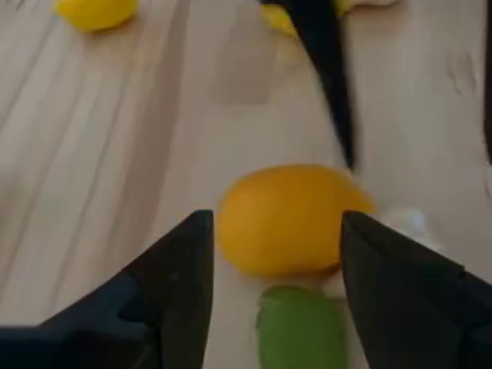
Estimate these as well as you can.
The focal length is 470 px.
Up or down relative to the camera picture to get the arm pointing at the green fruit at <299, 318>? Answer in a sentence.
Camera frame says down.

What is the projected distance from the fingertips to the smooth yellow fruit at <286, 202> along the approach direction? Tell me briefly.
Still 11.3 centimeters.

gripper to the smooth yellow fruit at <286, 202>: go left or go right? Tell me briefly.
Confirmed: right.

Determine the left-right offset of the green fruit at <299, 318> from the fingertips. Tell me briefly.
From here, 1.7 centimeters to the right.

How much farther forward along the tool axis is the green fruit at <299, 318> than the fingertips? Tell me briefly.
About 7.8 centimeters along the axis.

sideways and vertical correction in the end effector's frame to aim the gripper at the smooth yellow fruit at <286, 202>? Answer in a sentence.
It's 1.2 centimeters to the right and 4.6 centimeters down.

